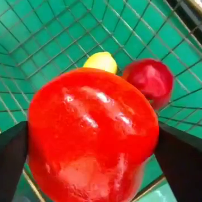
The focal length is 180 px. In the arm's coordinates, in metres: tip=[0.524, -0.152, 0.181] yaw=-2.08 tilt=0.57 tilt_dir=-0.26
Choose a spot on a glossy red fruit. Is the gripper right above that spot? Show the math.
Glossy red fruit: at (91, 132)
Going straight down, the gripper lands at: (95, 131)
Gap right in the image ~ 0.000 m
Gap up in the image ~ -0.001 m
Image right, in the arm's axes = (cos(yaw), sin(yaw)) = (cos(-2.08), sin(-2.08)) = (-0.487, -0.873)
Image up, in the arm's axes = (-sin(yaw), cos(yaw)) = (0.873, -0.487)
Move = gap right * image right + gap up * image up = 0.000 * (-0.487, -0.873) + (-0.001) * (0.873, -0.487) = (-0.001, 0.000) m
New position = tip + move = (0.524, -0.152) + (-0.001, 0.000) = (0.523, -0.152) m
Length of the move = sqrt((-0.001)**2 + 0.000**2) = 0.001 m
Lined up (within 0.02 m)? 0.001 < 0.02, so yes
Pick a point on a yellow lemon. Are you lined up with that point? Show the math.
Yellow lemon: at (101, 61)
Going straight down, the gripper lands at: (95, 131)
Gap right in the image ~ 0.001 m
Gap up in the image ~ 0.095 m
Image right, in the arm's axes = (cos(yaw), sin(yaw)) = (cos(-2.08), sin(-2.08)) = (-0.487, -0.873)
Image up, in the arm's axes = (-sin(yaw), cos(yaw)) = (0.873, -0.487)
Move = gap right * image right + gap up * image up = 0.001 * (-0.487, -0.873) + 0.095 * (0.873, -0.487) = (0.082, -0.047) m
New position = tip + move = (0.524, -0.152) + (0.082, -0.047) = (0.606, -0.199) m
Length of the move = sqrt(0.082**2 + (-0.047)**2) = 0.095 m
Lined up (within 0.02 m)? 0.095 >= 0.02, so no
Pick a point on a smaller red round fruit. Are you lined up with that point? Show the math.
Smaller red round fruit: at (149, 80)
Going straight down, the gripper lands at: (95, 131)
Gap right in the image ~ 0.058 m
Gap up in the image ~ 0.063 m
Image right, in the arm's axes = (cos(yaw), sin(yaw)) = (cos(-2.08), sin(-2.08)) = (-0.487, -0.873)
Image up, in the arm's axes = (-sin(yaw), cos(yaw)) = (0.873, -0.487)
Move = gap right * image right + gap up * image up = 0.058 * (-0.487, -0.873) + 0.063 * (0.873, -0.487) = (0.027, -0.081) m
New position = tip + move = (0.524, -0.152) + (0.027, -0.081) = (0.551, -0.233) m
Length of the move = sqrt(0.027**2 + (-0.081)**2) = 0.085 m
Lined up (within 0.02 m)? 0.085 >= 0.02, so no
